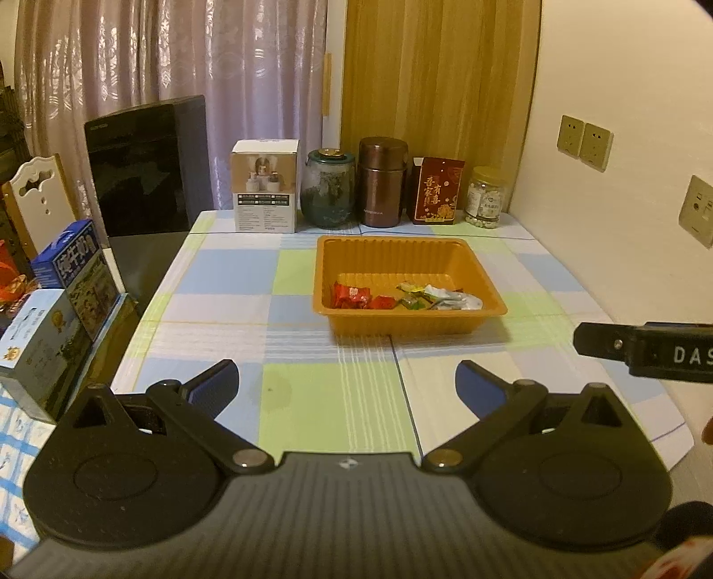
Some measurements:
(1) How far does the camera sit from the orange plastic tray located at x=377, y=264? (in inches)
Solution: approx. 23.5 in
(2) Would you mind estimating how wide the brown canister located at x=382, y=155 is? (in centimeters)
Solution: approx. 10.6 cm
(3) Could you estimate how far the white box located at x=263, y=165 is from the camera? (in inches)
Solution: approx. 24.4 in
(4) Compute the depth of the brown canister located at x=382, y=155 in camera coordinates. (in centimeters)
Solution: approx. 67.3 cm
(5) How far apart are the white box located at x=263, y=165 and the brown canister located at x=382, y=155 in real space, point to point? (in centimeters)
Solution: approx. 25.0 cm
